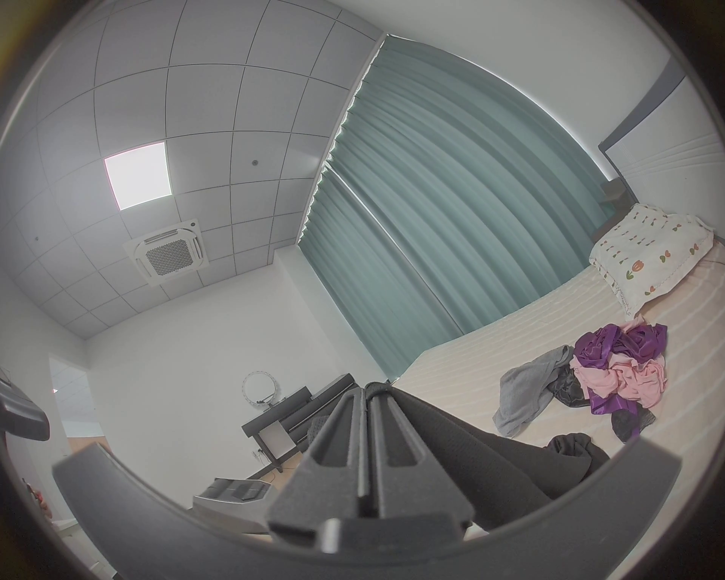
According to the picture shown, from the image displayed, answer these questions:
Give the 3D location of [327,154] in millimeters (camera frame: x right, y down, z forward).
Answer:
(-427, -1709, 2133)

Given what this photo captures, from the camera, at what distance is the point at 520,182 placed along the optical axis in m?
1.018

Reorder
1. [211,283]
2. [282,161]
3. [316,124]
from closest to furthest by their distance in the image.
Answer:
[316,124], [282,161], [211,283]

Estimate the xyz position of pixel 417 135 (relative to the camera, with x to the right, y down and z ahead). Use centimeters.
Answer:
(47.9, -133.0, 137.1)

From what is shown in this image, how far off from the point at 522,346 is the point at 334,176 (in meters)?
2.512

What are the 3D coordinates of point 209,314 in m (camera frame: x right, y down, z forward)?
(-2.397, 0.372, 2.584)

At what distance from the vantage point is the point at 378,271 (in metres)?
2.305

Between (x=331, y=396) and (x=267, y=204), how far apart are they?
2740 mm

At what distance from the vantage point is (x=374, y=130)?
1613 millimetres

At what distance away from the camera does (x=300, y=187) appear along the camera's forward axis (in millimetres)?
2404

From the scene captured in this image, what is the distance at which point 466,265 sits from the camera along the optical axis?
5.076 feet

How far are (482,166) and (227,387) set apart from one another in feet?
12.272

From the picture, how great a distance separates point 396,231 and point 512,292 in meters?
1.208

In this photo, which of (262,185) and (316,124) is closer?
(316,124)

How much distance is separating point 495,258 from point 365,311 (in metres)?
1.807

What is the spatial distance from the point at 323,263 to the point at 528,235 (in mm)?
2682

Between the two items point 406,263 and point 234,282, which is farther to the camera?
point 234,282

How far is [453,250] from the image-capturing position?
5.193 ft

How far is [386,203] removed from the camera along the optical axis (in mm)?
1875

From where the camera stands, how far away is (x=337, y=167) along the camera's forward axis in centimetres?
213.8

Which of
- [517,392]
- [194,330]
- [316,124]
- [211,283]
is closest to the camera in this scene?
[517,392]

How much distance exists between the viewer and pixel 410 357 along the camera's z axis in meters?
2.420

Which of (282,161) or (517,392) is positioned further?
(282,161)
